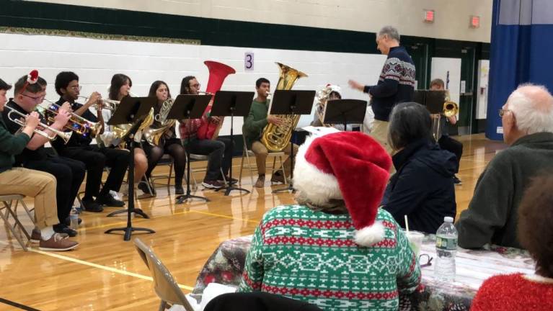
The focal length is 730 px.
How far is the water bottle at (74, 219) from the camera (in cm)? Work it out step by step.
Edges: (74, 206), (74, 229)
True span ≈ 19.6 cm
Span in the image = 229 − 206 = 23 px
Depth = focal length × true span ÷ span in the image = 730 × 19.6 ÷ 23 = 622.1 cm
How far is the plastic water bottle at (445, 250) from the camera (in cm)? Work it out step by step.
Edges: (447, 216), (444, 283)
True span ≈ 24.1 cm
Span in the image = √((447 − 444)² + (283 − 216)²) = 67 px
Depth = focal length × true span ÷ span in the image = 730 × 24.1 ÷ 67 = 262.6 cm
